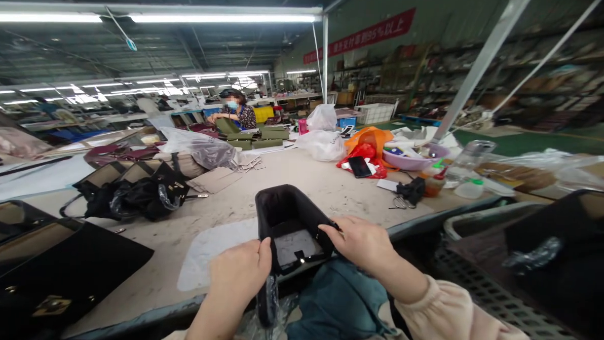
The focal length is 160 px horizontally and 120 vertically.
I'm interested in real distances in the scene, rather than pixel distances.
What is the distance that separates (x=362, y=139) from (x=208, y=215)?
3.221 feet

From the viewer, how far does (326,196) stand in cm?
67.9

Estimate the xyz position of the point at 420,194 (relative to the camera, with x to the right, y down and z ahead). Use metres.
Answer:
(0.442, 0.123, 0.614)

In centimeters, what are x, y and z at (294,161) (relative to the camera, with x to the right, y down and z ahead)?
(-4.9, -7.1, 98.4)

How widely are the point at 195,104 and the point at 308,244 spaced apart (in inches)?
211.40

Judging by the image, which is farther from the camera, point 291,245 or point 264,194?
point 291,245

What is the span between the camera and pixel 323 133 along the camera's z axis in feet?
3.31

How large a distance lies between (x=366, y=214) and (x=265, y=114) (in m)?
5.11

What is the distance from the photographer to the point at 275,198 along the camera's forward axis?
43.5cm

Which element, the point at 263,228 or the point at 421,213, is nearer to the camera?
the point at 263,228

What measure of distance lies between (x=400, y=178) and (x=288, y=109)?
602.4 centimetres

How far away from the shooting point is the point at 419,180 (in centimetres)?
66.9

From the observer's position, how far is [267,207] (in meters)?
0.43

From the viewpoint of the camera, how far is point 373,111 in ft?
13.10

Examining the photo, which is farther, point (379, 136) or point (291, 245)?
point (379, 136)

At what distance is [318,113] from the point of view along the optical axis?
4.495 feet

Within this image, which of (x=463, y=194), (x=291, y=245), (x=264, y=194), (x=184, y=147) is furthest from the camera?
(x=184, y=147)

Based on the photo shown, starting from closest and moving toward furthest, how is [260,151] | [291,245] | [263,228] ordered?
[263,228] < [291,245] < [260,151]

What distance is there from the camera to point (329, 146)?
34.65 inches

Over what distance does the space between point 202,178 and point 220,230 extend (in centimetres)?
39.4

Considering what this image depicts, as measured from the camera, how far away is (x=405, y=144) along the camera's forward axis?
0.77 m

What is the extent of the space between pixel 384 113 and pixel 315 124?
3565 mm

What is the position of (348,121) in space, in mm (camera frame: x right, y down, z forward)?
(669, -940, 2349)
